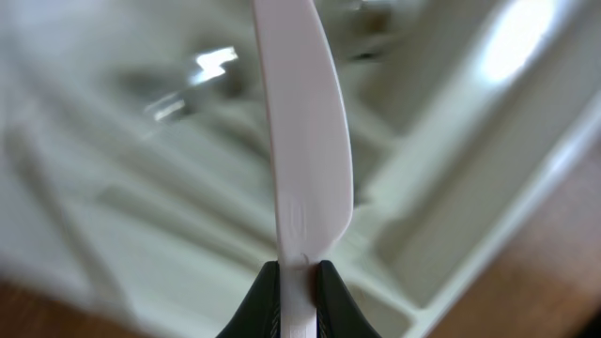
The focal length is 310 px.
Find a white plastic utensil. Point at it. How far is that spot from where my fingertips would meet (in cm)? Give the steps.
Where the fingertips would meet: pixel (298, 277), depth ≈ 9.5 cm
White plastic utensil: pixel (307, 117), depth ≈ 7.8 cm
Ahead = object depth - fingertip depth = 7.8 - 9.5 = -1.7 cm
Right of the fingertips ≈ 0.3 cm
Down from the fingertips ≈ -4.7 cm
Straight-line distance = √(ahead² + right² + down²) = √((-1.7)² + 0.3² + (-4.7)²) = 5.0 cm
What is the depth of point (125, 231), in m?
0.210
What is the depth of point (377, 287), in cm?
24.2
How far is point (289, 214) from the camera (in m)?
0.087
